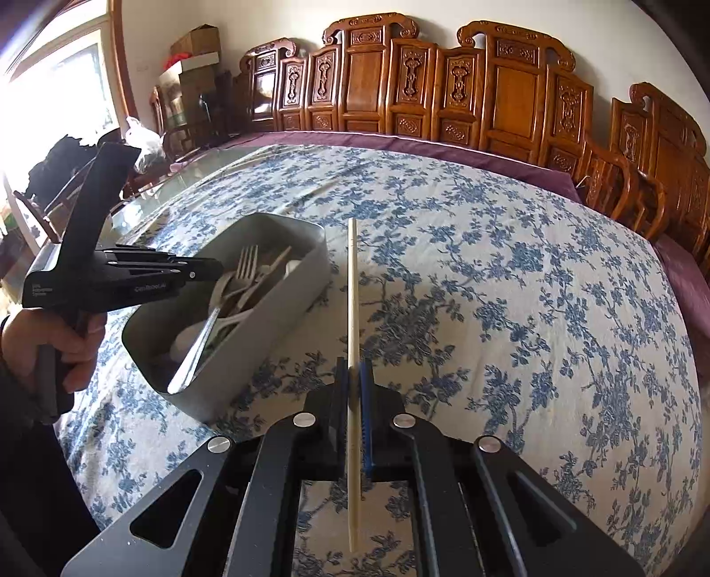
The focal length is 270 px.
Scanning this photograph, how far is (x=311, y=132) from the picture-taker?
121.9cm

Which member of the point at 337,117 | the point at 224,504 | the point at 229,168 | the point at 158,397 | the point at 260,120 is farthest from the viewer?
the point at 260,120

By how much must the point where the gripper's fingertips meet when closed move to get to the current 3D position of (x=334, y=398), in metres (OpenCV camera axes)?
(-0.008, -0.002, -0.038)

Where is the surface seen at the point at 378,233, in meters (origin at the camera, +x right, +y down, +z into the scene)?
(0.032, -0.083, 0.336)

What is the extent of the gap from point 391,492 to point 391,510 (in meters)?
0.013

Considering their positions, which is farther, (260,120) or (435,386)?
(260,120)

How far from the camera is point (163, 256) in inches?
7.88

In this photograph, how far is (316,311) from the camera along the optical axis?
0.257m

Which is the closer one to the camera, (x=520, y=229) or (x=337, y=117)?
(x=520, y=229)

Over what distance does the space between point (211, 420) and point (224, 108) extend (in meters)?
1.985

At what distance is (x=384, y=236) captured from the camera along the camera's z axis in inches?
13.09

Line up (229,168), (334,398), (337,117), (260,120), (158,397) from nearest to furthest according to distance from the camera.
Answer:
(334,398) < (158,397) < (229,168) < (337,117) < (260,120)

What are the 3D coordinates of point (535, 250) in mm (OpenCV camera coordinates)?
(242, -65, 301)

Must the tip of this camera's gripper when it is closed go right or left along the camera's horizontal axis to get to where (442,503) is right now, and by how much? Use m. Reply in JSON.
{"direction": "right", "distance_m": 0.019}

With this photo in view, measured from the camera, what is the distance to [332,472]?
65 mm

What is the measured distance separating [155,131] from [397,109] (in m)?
1.641

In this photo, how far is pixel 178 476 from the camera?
50mm

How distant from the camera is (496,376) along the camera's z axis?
196 mm

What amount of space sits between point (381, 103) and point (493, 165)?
0.621 meters

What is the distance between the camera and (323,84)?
43.64 inches

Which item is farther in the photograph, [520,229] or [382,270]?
[520,229]

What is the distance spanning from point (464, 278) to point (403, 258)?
0.239 ft

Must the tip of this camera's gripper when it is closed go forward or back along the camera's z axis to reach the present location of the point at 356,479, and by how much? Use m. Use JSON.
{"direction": "back", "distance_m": 0.031}

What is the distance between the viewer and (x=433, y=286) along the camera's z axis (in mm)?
268

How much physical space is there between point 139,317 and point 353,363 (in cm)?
22.0

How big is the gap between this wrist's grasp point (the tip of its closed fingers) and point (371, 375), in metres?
0.024

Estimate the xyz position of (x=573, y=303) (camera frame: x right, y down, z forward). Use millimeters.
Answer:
(250, 5, 237)
